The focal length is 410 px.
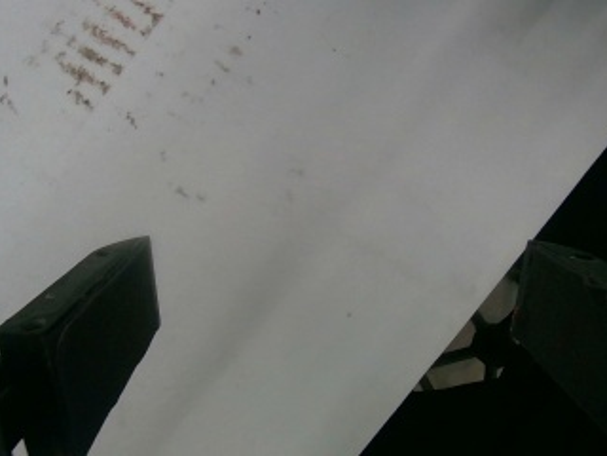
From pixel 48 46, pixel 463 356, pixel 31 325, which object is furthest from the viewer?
pixel 463 356

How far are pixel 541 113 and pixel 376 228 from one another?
0.11m

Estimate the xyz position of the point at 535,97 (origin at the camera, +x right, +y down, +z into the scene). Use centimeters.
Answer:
(12.3, -6.9, 22.0)

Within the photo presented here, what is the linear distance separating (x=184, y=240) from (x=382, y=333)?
0.382ft

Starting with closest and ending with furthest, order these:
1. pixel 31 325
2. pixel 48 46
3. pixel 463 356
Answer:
pixel 31 325 < pixel 48 46 < pixel 463 356

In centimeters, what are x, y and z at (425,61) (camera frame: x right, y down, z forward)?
(6.3, -8.6, 21.5)

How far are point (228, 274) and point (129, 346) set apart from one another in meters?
0.13

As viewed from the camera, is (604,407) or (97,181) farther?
(97,181)

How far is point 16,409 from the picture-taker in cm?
6.0

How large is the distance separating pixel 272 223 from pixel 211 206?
3.3 centimetres

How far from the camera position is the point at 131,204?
0.690 feet

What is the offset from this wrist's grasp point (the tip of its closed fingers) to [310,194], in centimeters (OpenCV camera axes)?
(-0.3, -2.5, 10.2)

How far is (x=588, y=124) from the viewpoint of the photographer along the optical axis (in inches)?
8.76

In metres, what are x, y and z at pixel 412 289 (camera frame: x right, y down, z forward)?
(0.059, 0.033, 0.223)

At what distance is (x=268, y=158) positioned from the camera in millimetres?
213

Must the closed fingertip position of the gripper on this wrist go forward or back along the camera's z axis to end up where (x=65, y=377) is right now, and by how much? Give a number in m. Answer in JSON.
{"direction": "back", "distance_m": 0.052}

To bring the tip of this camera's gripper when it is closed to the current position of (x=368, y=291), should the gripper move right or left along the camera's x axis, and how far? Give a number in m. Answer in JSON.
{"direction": "right", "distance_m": 0.028}

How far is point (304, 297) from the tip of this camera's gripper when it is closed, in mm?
110

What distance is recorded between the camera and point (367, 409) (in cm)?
22.7

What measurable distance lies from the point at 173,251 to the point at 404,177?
0.418 feet

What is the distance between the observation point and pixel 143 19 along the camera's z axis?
0.20 meters

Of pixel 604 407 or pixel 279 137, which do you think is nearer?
pixel 604 407

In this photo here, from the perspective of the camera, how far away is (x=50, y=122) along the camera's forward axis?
8.05 inches

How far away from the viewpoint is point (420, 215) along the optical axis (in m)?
0.22

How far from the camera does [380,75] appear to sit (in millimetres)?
214

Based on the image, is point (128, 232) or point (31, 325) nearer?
point (31, 325)
